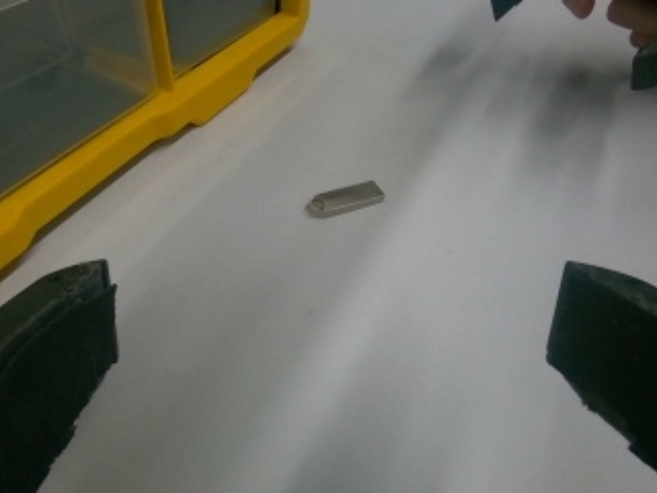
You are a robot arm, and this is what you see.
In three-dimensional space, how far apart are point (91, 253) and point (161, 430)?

8.7 cm

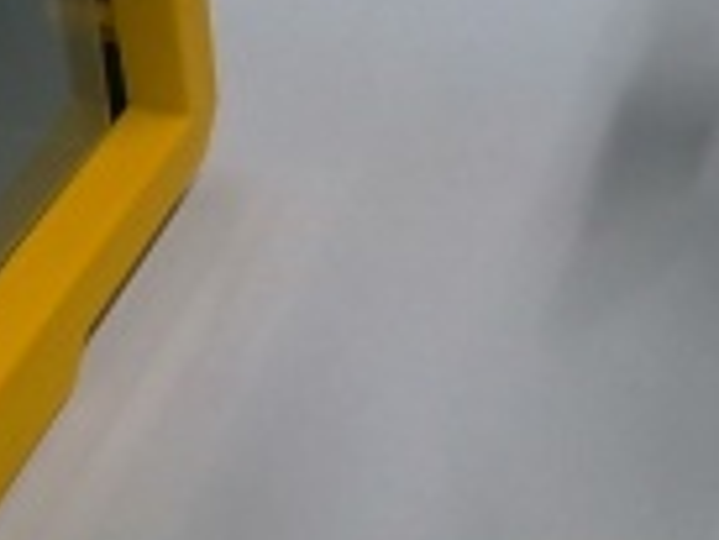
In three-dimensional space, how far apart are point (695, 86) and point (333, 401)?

13.1 cm

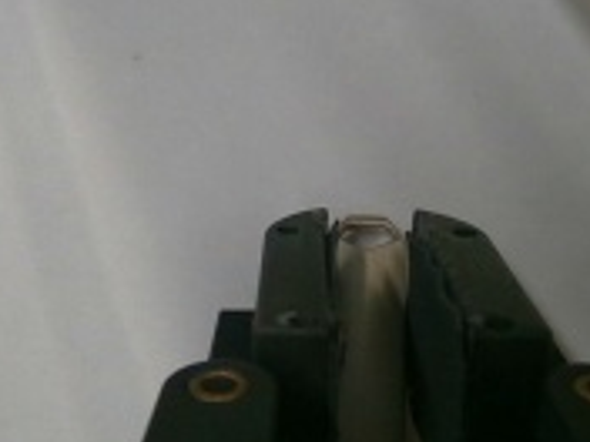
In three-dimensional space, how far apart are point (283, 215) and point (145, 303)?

2.7 cm

